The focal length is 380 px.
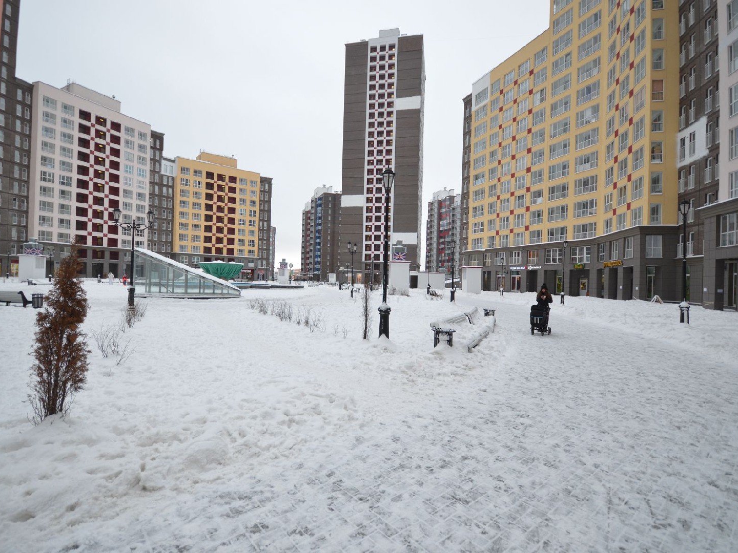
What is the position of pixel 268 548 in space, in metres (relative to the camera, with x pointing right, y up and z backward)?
(-0.71, -1.93, -2.64)

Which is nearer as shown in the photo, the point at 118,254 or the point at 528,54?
the point at 528,54

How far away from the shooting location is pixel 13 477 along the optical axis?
10.6 feet

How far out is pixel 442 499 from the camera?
333 centimetres

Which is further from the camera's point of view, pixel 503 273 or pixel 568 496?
pixel 503 273

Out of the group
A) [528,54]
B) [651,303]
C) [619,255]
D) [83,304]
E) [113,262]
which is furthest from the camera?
[113,262]

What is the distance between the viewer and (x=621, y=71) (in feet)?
130

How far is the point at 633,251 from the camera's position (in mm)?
35757

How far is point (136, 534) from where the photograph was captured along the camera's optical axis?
2717mm

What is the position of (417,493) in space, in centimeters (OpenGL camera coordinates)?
(43, -195, -340)

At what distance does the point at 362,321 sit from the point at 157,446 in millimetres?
11502

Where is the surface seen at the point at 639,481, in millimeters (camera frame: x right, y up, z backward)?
(2615, -1989, -3782)

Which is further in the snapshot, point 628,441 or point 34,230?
point 34,230

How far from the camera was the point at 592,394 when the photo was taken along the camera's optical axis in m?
6.67

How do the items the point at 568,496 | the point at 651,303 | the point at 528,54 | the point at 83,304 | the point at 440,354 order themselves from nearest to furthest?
1. the point at 568,496
2. the point at 83,304
3. the point at 440,354
4. the point at 651,303
5. the point at 528,54

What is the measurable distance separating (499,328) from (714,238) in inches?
798

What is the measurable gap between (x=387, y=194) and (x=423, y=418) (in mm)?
7657

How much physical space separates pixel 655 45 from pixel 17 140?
86.4 m

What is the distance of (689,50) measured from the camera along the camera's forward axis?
110ft

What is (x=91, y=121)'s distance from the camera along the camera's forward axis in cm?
6841

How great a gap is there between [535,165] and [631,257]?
21173mm

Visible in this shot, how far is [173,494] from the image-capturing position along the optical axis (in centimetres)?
326

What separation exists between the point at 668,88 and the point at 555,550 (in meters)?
44.2
